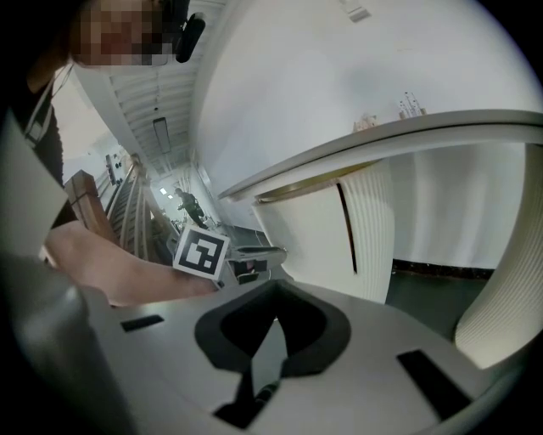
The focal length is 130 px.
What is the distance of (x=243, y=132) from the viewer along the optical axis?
1.030 metres

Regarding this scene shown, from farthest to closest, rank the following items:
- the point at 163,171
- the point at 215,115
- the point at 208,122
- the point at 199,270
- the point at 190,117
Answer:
the point at 163,171
the point at 190,117
the point at 208,122
the point at 215,115
the point at 199,270

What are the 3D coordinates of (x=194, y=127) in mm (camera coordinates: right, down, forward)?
(-1516, -1719, 1899)

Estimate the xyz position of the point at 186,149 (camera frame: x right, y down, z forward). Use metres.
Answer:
(-2.374, -1.809, 2.804)

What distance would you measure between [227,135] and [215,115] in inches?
15.04

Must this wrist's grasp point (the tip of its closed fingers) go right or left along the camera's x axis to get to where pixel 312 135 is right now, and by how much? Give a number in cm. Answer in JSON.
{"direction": "right", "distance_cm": 22.2}

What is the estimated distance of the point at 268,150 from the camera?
0.930 metres

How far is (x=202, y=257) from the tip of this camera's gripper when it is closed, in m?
0.083

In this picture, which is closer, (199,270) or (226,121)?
(199,270)

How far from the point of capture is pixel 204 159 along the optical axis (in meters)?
2.242

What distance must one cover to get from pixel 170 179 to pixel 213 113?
3.227m

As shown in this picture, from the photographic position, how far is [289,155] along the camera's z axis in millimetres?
810

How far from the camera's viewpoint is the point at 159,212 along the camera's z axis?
80.02 inches

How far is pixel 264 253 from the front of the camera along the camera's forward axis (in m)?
0.220

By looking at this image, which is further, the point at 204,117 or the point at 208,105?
the point at 204,117

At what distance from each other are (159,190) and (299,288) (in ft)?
15.318

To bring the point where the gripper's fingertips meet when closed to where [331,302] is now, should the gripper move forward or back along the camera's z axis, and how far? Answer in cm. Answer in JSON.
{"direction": "back", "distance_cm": 4.1}

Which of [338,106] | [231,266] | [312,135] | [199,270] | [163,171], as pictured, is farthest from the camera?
[163,171]

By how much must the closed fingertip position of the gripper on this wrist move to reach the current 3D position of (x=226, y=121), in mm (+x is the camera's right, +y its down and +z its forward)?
(-507, -1082, 1022)

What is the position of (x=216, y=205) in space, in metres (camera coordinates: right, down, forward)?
(-1.531, -0.309, 3.224)

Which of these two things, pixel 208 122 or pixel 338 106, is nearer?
pixel 338 106

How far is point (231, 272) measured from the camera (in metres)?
0.170

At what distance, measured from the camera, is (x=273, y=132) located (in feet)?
2.618

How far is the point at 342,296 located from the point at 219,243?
0.462 feet

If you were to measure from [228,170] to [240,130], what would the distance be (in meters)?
0.708

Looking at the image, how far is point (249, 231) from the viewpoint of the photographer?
7.546 ft

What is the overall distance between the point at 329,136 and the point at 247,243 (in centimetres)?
196.3
